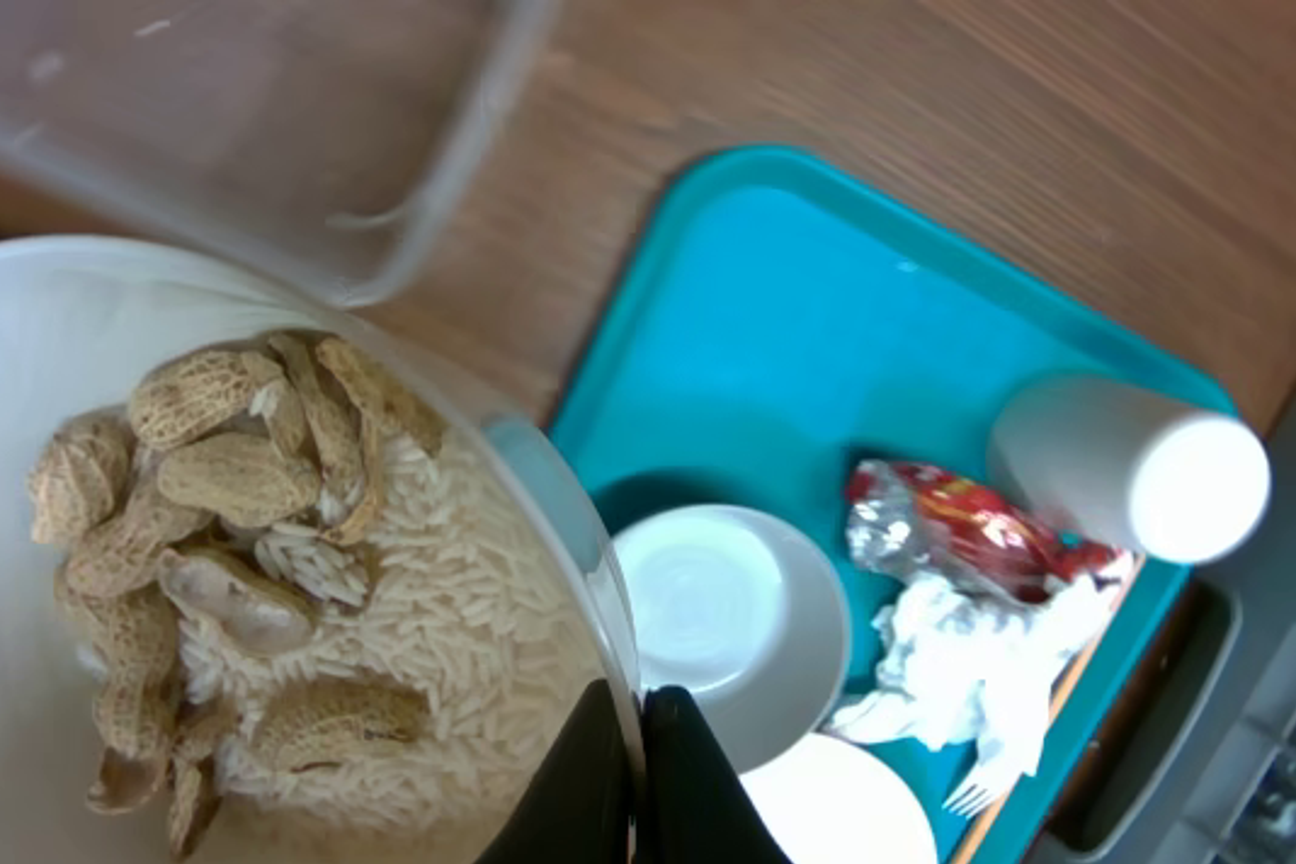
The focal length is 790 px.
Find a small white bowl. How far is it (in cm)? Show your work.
Position in the image: (729, 578)
Edges: (716, 506), (768, 760)
Size in the image = √((768 − 716)² + (760 − 506)²) = 259 px
Real size ≈ 10.9 cm
Distance from the camera = focal length × real size ÷ size in the image = 790 × 10.9 ÷ 259 = 33.2 cm
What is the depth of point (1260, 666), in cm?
34.9
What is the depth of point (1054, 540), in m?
0.326
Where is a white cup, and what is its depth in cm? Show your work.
Position in the image: (1134, 469)
Edges: (1105, 542), (1151, 394)
Size in the image = √((1151 − 1105)² + (542 − 394)²) = 155 px
Real size ≈ 6.0 cm
Distance from the camera = focal length × real size ÷ size in the image = 790 × 6.0 ÷ 155 = 30.6 cm
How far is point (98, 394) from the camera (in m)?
0.117
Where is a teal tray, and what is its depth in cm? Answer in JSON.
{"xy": [821, 338], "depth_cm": 34.4}
